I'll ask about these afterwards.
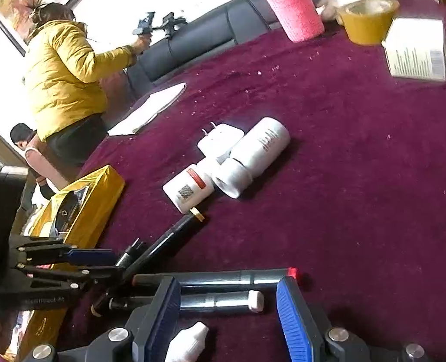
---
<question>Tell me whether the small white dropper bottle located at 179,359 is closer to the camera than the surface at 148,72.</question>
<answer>Yep</answer>
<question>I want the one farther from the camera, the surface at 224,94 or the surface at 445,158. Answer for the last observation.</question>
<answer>surface at 224,94</answer>
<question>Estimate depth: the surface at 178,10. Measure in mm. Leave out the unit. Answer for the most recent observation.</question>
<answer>1486</answer>
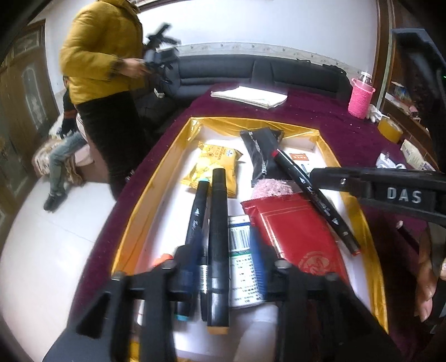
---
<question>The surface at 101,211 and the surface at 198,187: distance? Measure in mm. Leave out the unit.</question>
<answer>1238</answer>
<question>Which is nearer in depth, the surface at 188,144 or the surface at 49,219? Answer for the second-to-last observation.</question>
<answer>surface at 188,144</answer>
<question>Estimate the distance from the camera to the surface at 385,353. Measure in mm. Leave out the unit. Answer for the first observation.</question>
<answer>61</answer>
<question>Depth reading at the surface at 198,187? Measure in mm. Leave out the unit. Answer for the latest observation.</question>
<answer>183</answer>
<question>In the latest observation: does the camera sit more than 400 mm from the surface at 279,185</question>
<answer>Nope</answer>
